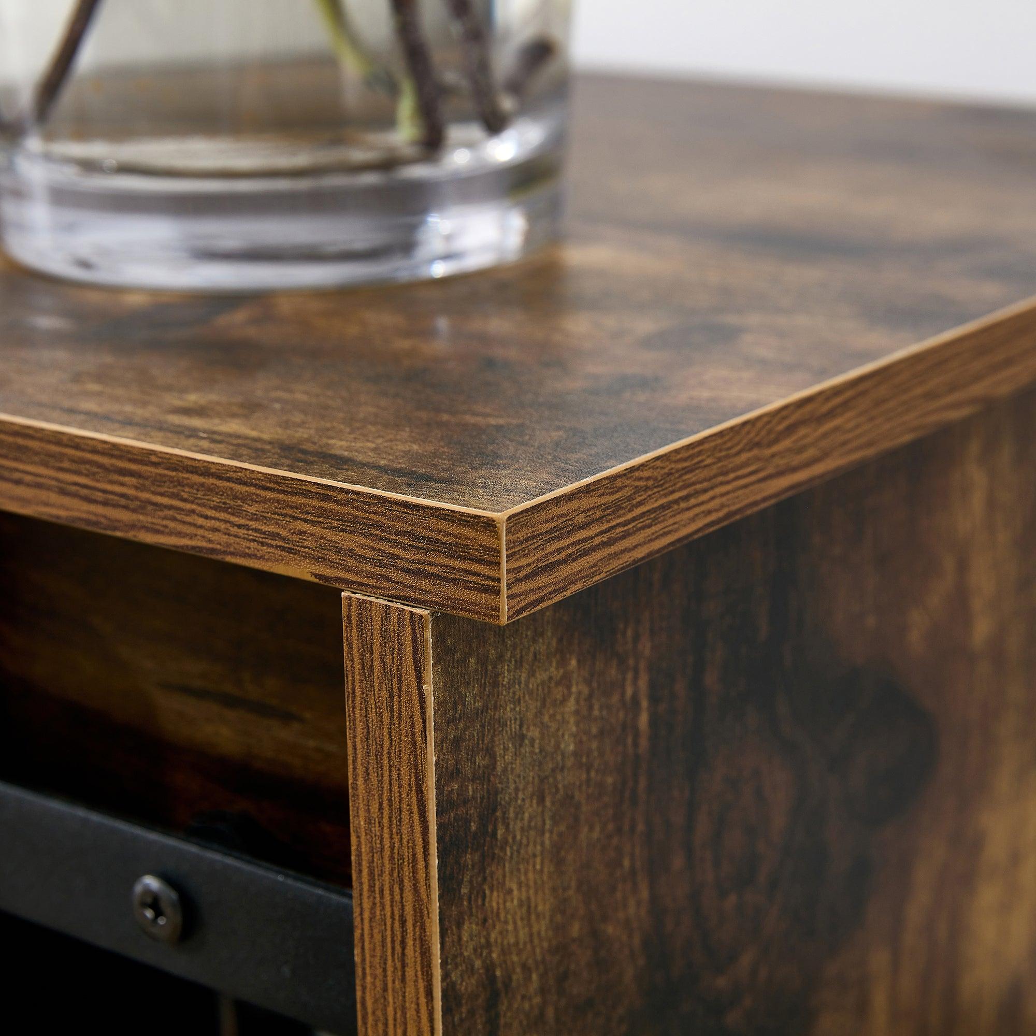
Prompt: How far off is pixel x=709, y=324 from whoever took this picture? Tell me briefly.
Response: 13.6 inches or so.

Prompt: Camera-to-silver screw range? Answer in a sentence.
Response: The depth is 12.8 inches.

Prompt: How far apart, point to point, are the silver screw near x=157, y=908 and pixel x=507, y=124? Tell me briefly.
Response: Roughly 5.6 inches in a straight line.

Prompt: depth of pixel x=487, y=266
Answer in a sentence.
Response: I'd say 15.1 inches.

